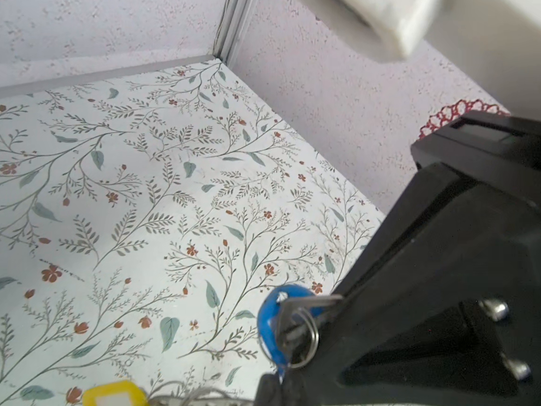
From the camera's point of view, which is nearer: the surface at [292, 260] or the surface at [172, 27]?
surface at [292, 260]
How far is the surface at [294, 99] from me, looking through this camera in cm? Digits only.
71.9
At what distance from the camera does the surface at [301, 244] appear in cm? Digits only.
48.2
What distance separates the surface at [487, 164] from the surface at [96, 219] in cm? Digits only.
38.6
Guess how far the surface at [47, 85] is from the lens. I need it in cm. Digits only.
46.3
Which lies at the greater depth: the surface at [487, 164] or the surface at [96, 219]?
surface at [96, 219]
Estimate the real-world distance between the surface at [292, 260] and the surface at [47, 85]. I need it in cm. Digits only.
41.9
